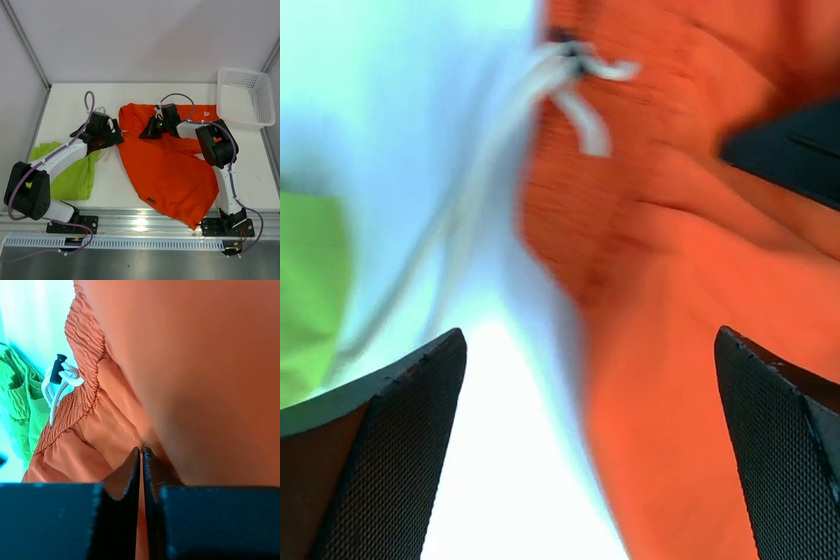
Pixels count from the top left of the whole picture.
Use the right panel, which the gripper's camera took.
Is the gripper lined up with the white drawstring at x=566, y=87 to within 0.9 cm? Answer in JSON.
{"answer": false}
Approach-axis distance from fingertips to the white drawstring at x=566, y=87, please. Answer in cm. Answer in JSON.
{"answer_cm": 12.3}
